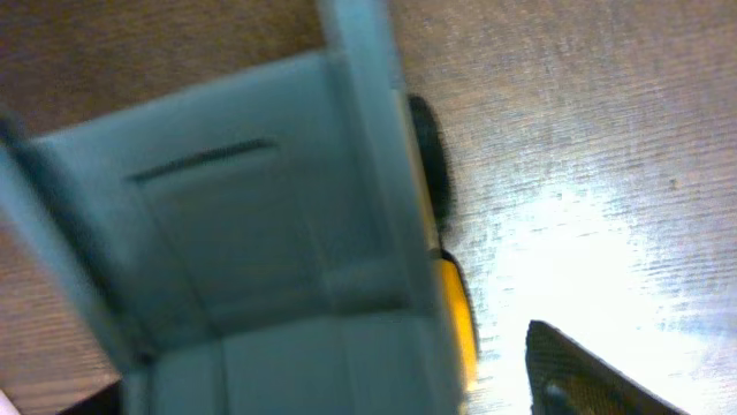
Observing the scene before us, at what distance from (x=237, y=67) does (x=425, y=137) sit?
5.3 cm

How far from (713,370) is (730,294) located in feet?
0.11

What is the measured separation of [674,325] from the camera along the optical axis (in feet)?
0.42

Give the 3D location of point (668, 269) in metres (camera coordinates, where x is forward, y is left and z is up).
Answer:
(0.120, -0.098, -0.020)

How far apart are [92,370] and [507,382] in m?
0.15

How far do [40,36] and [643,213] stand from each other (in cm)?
17.4

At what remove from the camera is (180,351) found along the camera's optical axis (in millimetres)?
75

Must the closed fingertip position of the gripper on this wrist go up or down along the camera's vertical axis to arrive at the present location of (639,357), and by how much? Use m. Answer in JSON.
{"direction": "down", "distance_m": 0.020}

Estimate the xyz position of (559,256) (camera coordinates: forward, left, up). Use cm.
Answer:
(11.8, -6.2, -1.6)

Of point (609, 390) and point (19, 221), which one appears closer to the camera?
point (609, 390)

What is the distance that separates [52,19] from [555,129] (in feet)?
0.44

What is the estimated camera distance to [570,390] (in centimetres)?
7.3

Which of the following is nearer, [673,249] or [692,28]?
[692,28]

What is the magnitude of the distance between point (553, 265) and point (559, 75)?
58mm

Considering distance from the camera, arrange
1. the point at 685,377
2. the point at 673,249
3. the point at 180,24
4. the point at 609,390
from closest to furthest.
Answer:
the point at 609,390 → the point at 180,24 → the point at 673,249 → the point at 685,377

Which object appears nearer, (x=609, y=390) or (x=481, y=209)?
(x=609, y=390)

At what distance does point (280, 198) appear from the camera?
98 mm

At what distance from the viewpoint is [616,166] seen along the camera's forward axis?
0.11 meters

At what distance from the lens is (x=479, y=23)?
93 mm

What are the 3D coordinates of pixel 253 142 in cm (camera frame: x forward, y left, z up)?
(9.6, 2.8, 1.6)

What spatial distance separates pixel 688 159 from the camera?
0.349ft

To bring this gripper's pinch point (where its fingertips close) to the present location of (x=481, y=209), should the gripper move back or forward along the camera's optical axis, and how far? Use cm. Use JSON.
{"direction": "forward", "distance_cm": 1.7}

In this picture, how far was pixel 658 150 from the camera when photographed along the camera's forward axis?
4.15 inches

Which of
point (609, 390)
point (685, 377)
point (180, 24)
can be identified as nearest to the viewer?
point (609, 390)

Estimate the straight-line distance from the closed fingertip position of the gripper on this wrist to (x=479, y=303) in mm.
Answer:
49

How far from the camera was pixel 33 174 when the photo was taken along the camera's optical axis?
10.0 centimetres

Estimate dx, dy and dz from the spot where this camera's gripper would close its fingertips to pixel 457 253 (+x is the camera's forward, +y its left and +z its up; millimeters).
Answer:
(23, -29, 20)
